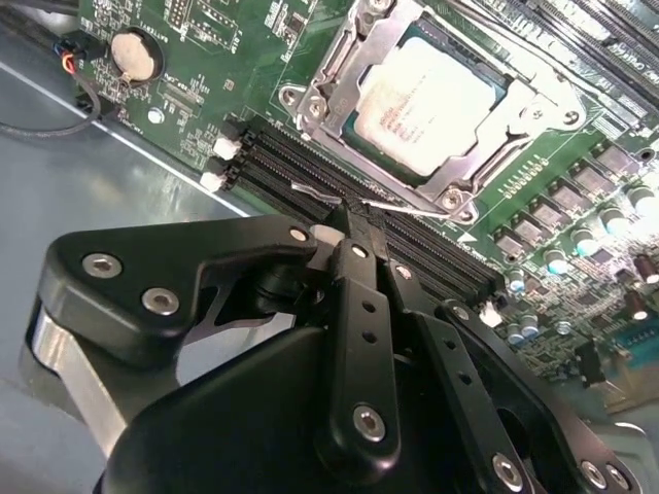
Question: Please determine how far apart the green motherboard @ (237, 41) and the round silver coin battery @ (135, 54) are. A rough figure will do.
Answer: 5 centimeters.

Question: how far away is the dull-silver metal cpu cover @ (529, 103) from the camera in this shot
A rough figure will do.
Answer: 15 centimeters.

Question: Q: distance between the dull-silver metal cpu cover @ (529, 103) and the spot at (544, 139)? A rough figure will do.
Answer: 2 centimeters.

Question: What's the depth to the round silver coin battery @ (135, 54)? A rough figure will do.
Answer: 17 centimeters.

